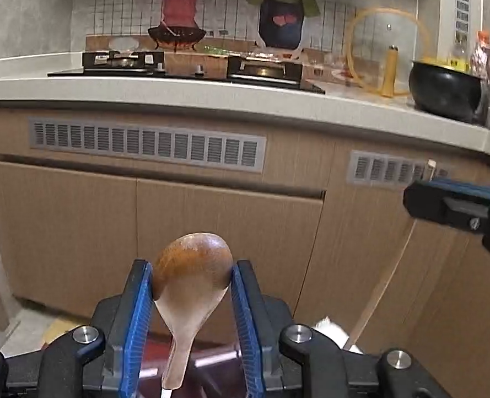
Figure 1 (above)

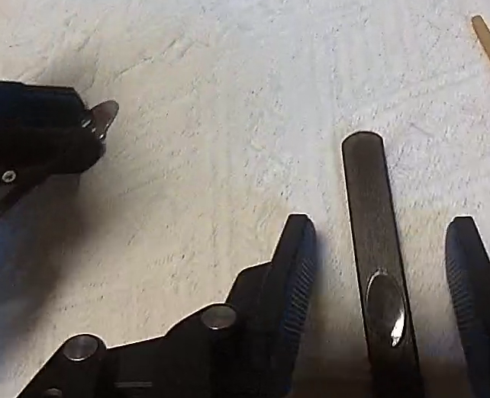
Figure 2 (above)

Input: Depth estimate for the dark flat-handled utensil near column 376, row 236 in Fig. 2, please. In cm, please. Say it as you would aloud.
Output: twelve centimetres
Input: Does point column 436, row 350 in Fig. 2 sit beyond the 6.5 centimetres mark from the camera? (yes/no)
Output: yes
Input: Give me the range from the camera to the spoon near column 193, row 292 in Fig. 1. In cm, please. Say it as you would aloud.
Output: twelve centimetres
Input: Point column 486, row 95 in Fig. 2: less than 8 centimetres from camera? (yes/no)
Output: no
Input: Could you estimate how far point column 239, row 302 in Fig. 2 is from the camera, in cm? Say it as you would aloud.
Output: nine centimetres
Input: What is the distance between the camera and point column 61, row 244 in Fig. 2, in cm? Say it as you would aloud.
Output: sixteen centimetres
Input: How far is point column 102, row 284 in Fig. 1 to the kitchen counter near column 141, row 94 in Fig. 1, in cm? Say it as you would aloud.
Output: fifty-eight centimetres
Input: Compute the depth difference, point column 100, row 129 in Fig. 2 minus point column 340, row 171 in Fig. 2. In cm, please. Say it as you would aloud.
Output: four centimetres
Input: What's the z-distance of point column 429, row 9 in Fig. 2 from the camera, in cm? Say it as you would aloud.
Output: fifteen centimetres
